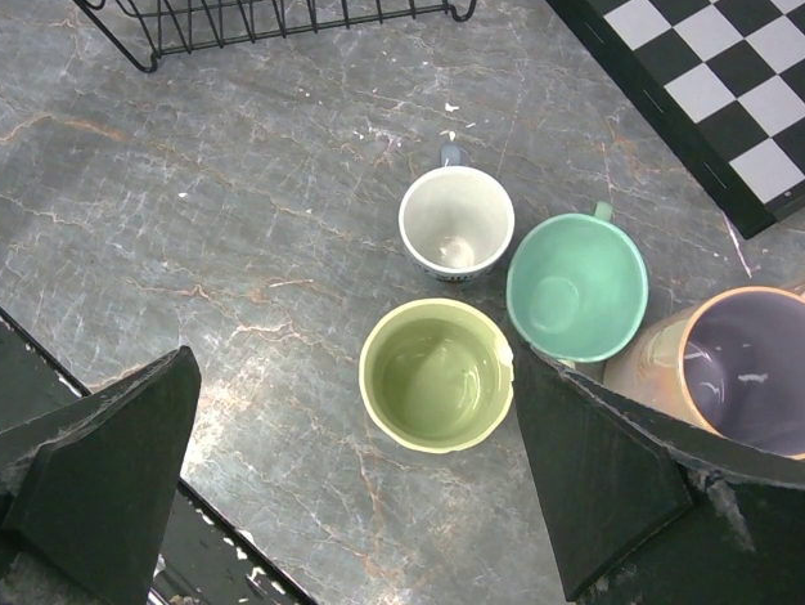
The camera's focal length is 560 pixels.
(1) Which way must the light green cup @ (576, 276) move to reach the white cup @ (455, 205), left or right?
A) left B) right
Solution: A)
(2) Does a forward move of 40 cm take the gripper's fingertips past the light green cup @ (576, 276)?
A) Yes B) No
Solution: A)
